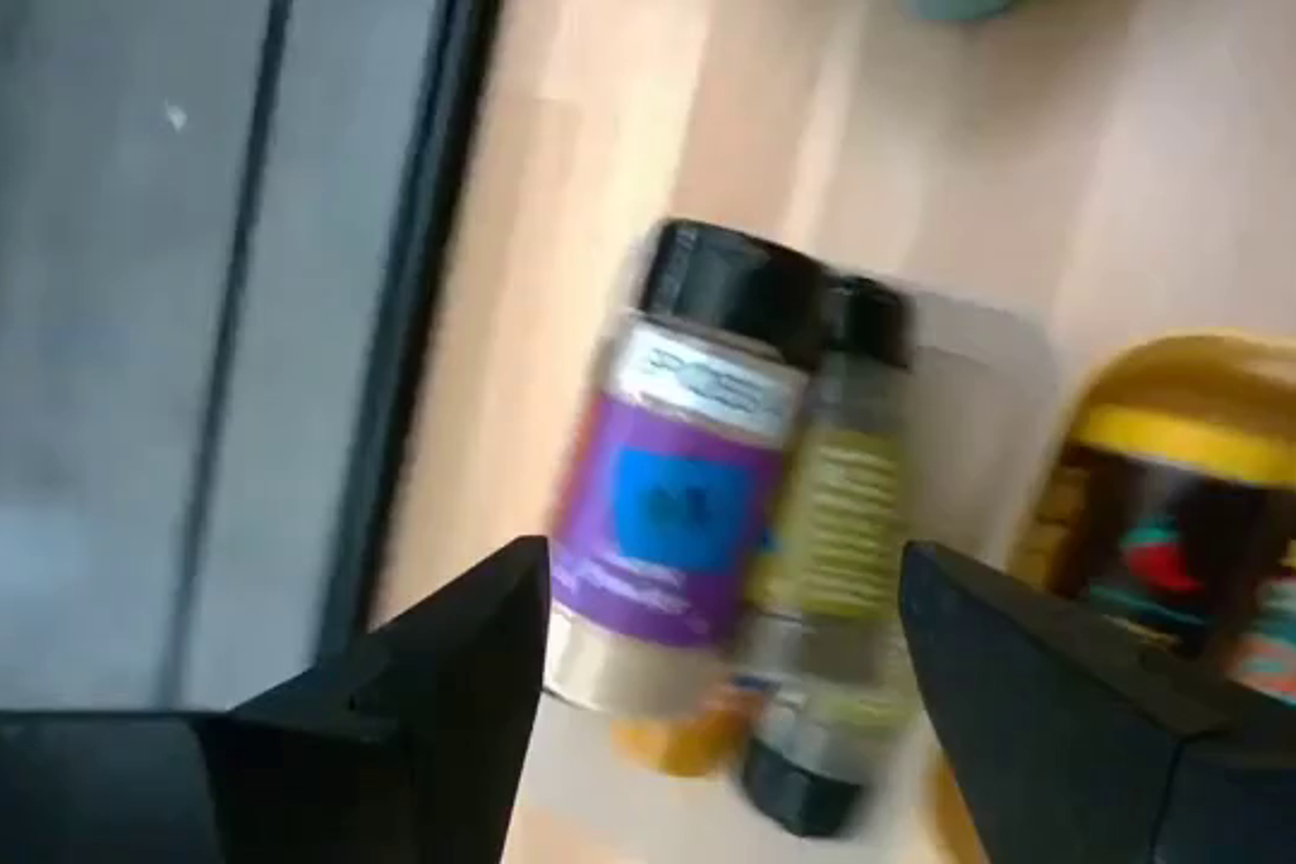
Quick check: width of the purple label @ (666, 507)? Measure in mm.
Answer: 43 mm
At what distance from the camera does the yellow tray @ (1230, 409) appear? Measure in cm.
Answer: 18.8 cm
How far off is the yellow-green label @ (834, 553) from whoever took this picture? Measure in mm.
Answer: 192 mm
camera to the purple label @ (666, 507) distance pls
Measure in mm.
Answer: 174 mm
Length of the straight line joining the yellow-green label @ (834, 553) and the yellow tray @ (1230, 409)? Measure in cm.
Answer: 10.3 cm
